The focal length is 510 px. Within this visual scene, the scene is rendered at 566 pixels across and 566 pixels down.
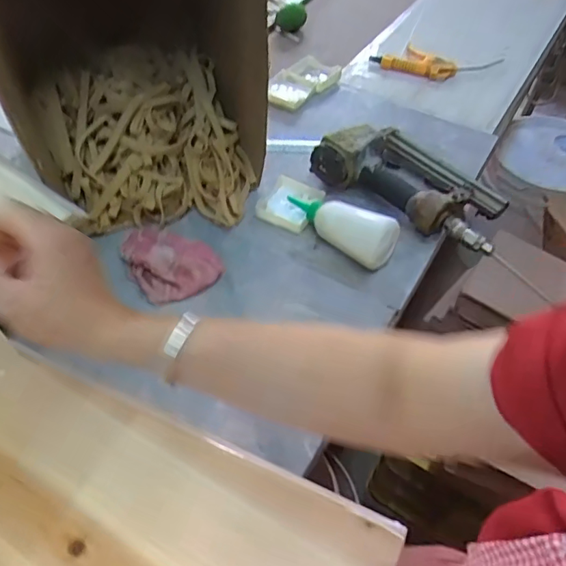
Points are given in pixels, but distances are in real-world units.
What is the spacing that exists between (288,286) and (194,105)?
0.285m

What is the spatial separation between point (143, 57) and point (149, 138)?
15.0 cm

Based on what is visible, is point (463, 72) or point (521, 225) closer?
point (463, 72)

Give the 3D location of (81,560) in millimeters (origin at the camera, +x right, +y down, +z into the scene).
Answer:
(-165, 226, 413)

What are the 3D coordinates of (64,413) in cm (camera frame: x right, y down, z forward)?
(-21.1, 12.7, 49.0)

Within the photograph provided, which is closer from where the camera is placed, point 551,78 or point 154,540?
point 154,540

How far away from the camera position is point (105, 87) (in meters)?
0.627

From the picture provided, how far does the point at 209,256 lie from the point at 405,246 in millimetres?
250

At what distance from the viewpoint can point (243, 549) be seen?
0.417 metres

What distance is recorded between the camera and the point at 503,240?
909 millimetres

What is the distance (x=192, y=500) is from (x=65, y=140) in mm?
454

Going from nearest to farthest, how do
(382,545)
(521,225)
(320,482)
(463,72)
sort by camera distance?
(382,545)
(320,482)
(463,72)
(521,225)

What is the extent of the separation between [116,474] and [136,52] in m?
0.568

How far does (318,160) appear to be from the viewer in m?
0.689

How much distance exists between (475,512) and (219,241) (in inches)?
16.72

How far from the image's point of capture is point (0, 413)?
495mm

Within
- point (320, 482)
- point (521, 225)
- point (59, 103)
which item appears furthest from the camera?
point (521, 225)

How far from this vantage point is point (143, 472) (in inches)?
17.88

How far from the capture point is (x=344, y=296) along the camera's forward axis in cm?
61.1

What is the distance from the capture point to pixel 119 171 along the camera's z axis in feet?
2.146

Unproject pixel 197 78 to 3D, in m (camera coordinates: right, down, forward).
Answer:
(-0.118, -0.284, 0.704)

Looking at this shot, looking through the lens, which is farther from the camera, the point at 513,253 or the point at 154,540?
the point at 513,253

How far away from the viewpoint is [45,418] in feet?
1.602
